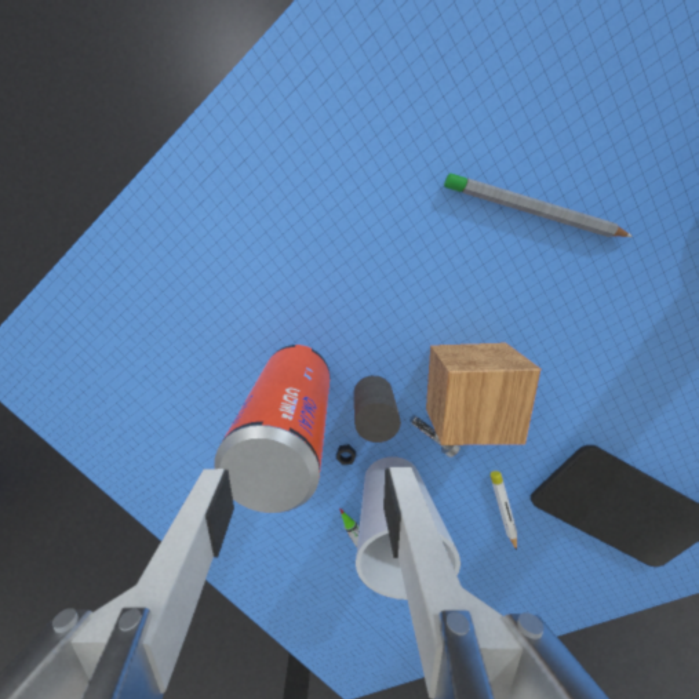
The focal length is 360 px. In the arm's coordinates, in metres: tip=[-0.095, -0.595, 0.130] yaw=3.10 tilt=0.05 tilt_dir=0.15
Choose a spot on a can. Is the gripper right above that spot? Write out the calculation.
Can: pixel (279, 433)
Going straight down, the gripper lands at: (327, 350)
Offset right in the image ≈ -0.016 m
Offset up in the image ≈ 0.003 m
Image right, in the arm's axes = (cos(yaw), sin(yaw)) = (cos(3.10), sin(3.10)) = (-0.999, 0.042)
Image up, in the arm's axes = (-sin(yaw), cos(yaw)) = (-0.042, -0.999)
Move = offset right * image right + offset up * image up = -0.016 * (-0.999, 0.042) + 0.003 * (-0.042, -0.999) = (0.016, -0.004) m
Target = tip + move = (-0.095, -0.595) + (0.016, -0.004) = (-0.079, -0.599) m
Distance to move = sqrt(0.016^2 + (-0.004)^2) = 0.016 m
Lined up (within 0.02 m)? 0.016 < 0.02, so yes
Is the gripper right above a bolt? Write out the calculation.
Bolt: pixel (432, 436)
Going straight down, the gripper lands at: (327, 350)
Offset right in the image ≈ 0.086 m
Offset up in the image ≈ -0.071 m
Image right, in the arm's axes = (cos(yaw), sin(yaw)) = (cos(3.10), sin(3.10)) = (-0.999, 0.042)
Image up, in the arm's axes = (-sin(yaw), cos(yaw)) = (-0.042, -0.999)
Move = offset right * image right + offset up * image up = 0.086 * (-0.999, 0.042) + (-0.071) * (-0.042, -0.999) = (-0.083, 0.075) m
Target = tip + move = (-0.095, -0.595) + (-0.083, 0.075) = (-0.178, -0.520) m
Distance to move = sqrt((-0.083)^2 + 0.075^2) = 0.112 m
Lined up (within 0.02 m)? 0.112 >= 0.02, so no
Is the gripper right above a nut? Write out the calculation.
Nut: pixel (346, 459)
Going straight down, the gripper lands at: (327, 350)
Offset right in the image ≈ 0.015 m
Offset up in the image ≈ -0.101 m
Image right, in the arm's axes = (cos(yaw), sin(yaw)) = (cos(3.10), sin(3.10)) = (-0.999, 0.042)
Image up, in the arm's axes = (-sin(yaw), cos(yaw)) = (-0.042, -0.999)
Move = offset right * image right + offset up * image up = 0.015 * (-0.999, 0.042) + (-0.101) * (-0.042, -0.999) = (-0.011, 0.102) m
Target = tip + move = (-0.095, -0.595) + (-0.011, 0.102) = (-0.106, -0.493) m
Distance to move = sqrt((-0.011)^2 + 0.102^2) = 0.103 m
Lined up (within 0.02 m)? 0.103 >= 0.02, so no
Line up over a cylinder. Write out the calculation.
Cylinder: pixel (375, 410)
Going straight down, the gripper lands at: (327, 350)
Offset right in the image ≈ 0.035 m
Offset up in the image ≈ -0.027 m
Image right, in the arm's axes = (cos(yaw), sin(yaw)) = (cos(3.10), sin(3.10)) = (-0.999, 0.042)
Image up, in the arm's axes = (-sin(yaw), cos(yaw)) = (-0.042, -0.999)
Move = offset right * image right + offset up * image up = 0.035 * (-0.999, 0.042) + (-0.027) * (-0.042, -0.999) = (-0.034, 0.028) m
Target = tip + move = (-0.095, -0.595) + (-0.034, 0.028) = (-0.129, -0.567) m
Distance to move = sqrt((-0.034)^2 + 0.028^2) = 0.044 m
Lined up to begin with (within 0.02 m)? 0.044 >= 0.02, so no
